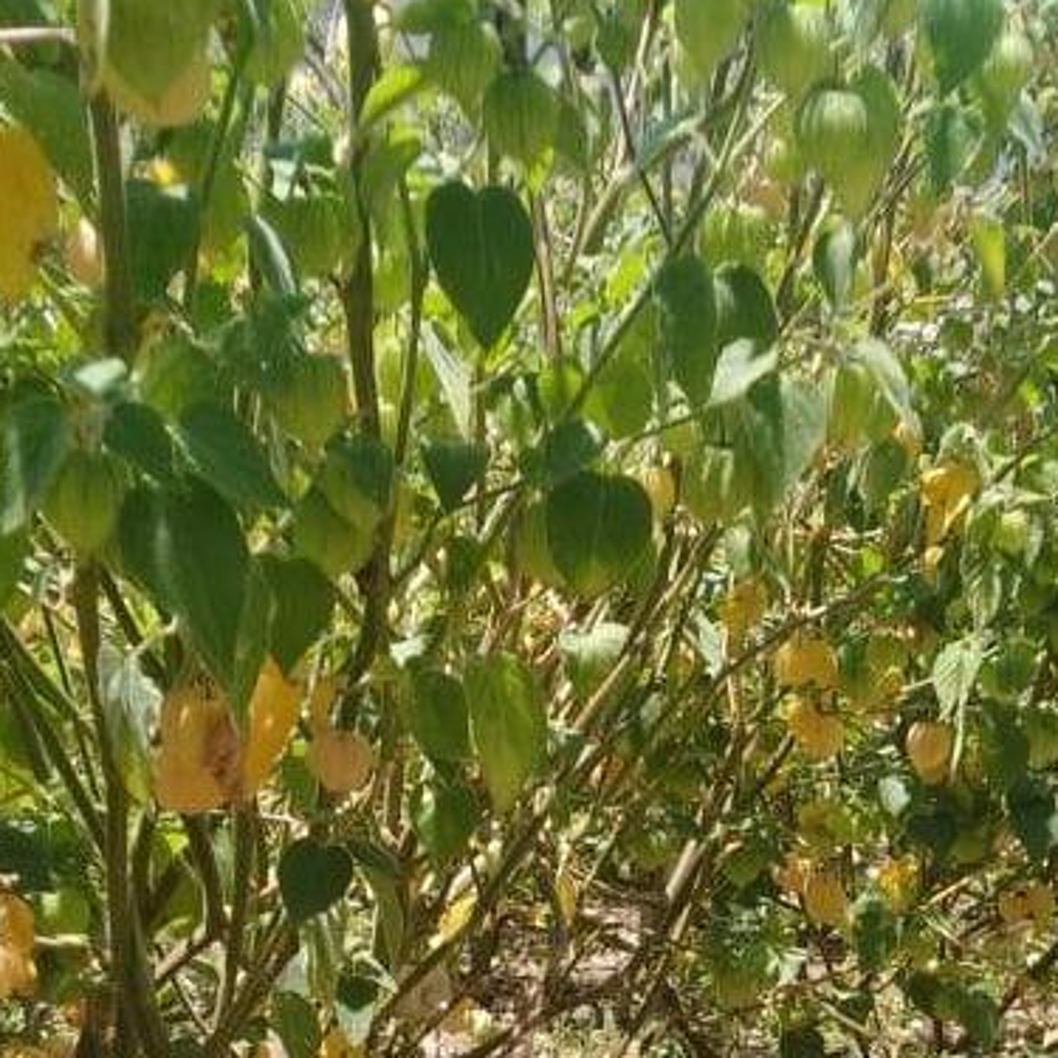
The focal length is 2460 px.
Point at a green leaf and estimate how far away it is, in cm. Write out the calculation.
Position in the image: (193, 565)
Edges: (159, 489), (232, 684)
Size in the image = √((232 − 159)² + (684 − 489)²) = 208 px
True size ≈ 7.2 cm
Distance = focal length × true size ÷ size in the image = 2460 × 7.2 ÷ 208 = 85.2 cm
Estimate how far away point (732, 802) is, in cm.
186.1
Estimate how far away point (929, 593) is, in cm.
167.1
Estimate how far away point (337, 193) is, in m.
1.042
